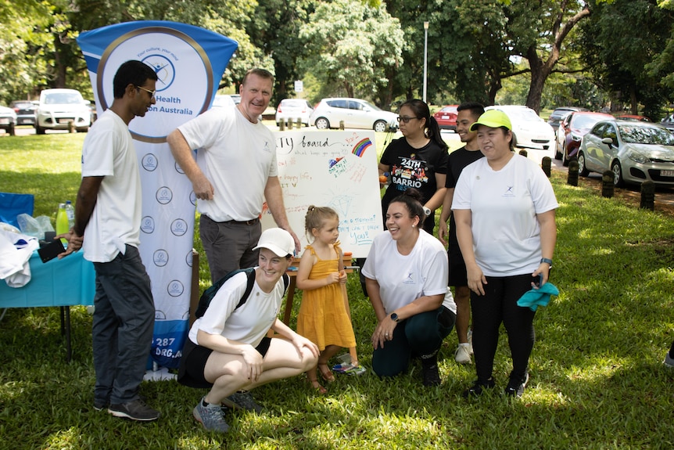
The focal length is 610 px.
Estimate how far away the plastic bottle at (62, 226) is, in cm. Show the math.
Edges: (69, 205), (64, 245)
Physical span ≈ 31.1 cm
Span in the image = √((69 − 64)² + (245 − 205)²) = 40 px
Distance = focal length × physical span ÷ span in the image = 610 × 31.1 ÷ 40 = 474.3 cm
